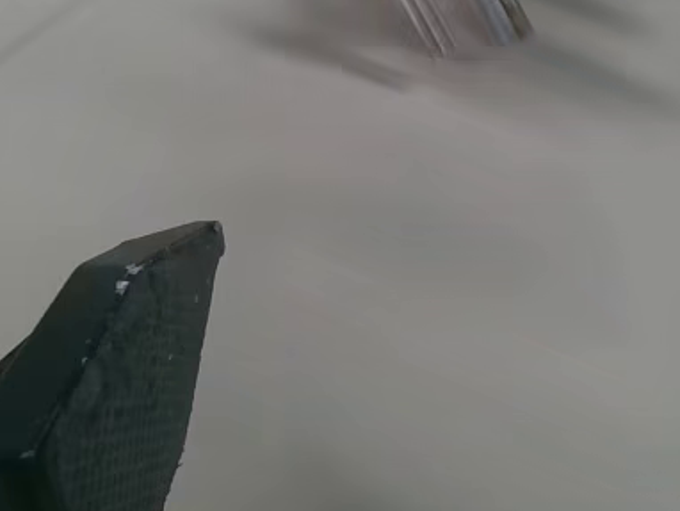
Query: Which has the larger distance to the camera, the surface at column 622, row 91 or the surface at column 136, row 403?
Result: the surface at column 622, row 91
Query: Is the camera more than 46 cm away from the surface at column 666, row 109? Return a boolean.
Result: false
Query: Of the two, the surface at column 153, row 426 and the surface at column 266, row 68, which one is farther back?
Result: the surface at column 266, row 68
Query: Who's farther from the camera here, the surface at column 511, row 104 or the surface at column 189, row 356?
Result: the surface at column 511, row 104
